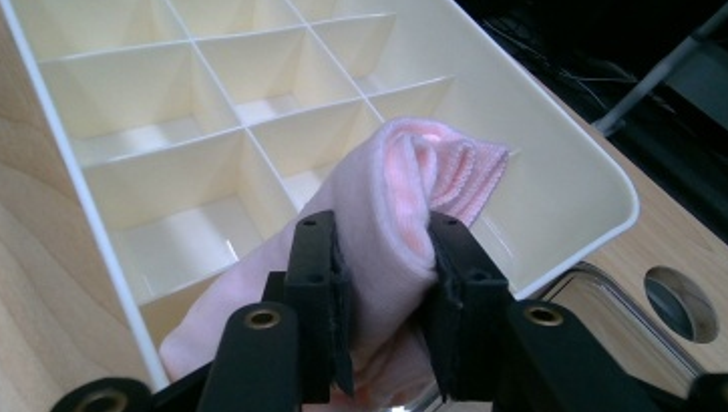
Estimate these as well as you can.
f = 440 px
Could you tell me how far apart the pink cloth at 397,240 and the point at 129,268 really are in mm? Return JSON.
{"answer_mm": 146}

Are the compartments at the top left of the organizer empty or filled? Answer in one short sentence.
The compartments at the top left are empty.

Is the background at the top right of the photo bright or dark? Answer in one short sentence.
The background at the top right is dark.

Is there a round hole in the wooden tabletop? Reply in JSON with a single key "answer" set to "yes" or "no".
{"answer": "yes"}

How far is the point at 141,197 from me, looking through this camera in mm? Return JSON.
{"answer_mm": 179}

